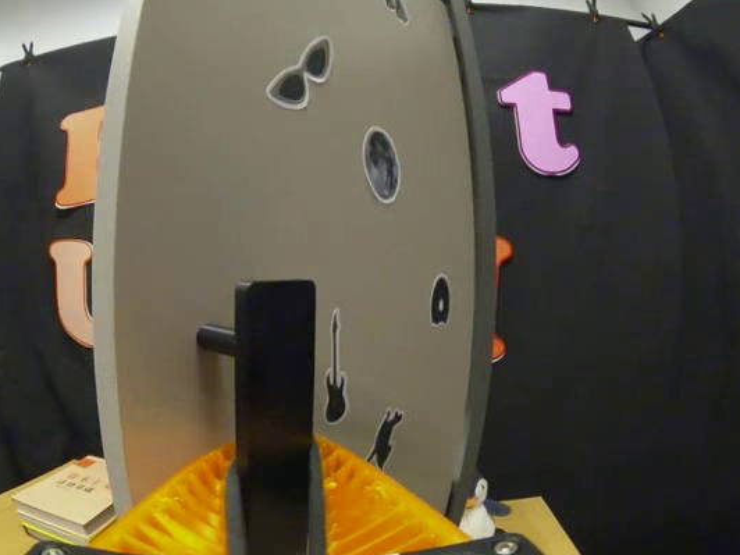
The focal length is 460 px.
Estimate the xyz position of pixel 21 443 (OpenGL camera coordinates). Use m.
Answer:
(-0.839, -0.510, -0.825)

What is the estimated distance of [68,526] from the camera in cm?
46.8

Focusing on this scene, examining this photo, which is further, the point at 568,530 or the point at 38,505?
the point at 568,530

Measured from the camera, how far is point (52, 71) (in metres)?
0.917

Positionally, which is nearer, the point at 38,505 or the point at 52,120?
the point at 38,505

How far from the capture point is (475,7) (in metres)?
0.909

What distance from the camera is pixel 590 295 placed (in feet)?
2.929

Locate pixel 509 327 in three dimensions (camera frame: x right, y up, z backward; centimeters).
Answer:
(29.3, -11.9, -91.1)

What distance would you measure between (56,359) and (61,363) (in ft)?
0.065

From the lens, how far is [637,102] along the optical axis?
87.3 centimetres

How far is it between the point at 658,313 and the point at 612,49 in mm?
716

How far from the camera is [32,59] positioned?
0.923 m

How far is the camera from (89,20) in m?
1.306

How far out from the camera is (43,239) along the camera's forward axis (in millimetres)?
869

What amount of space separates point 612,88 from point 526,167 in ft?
1.147

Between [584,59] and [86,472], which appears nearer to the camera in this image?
[86,472]

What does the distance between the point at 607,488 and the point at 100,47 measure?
6.009 ft

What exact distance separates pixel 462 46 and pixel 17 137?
1.146 metres

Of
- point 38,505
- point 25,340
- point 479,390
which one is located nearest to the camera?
point 479,390

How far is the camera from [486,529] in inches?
24.71

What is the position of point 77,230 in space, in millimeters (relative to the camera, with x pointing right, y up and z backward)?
(-649, 117, -863)

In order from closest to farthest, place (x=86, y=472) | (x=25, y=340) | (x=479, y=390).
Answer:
(x=479, y=390) → (x=86, y=472) → (x=25, y=340)

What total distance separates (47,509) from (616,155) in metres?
1.329
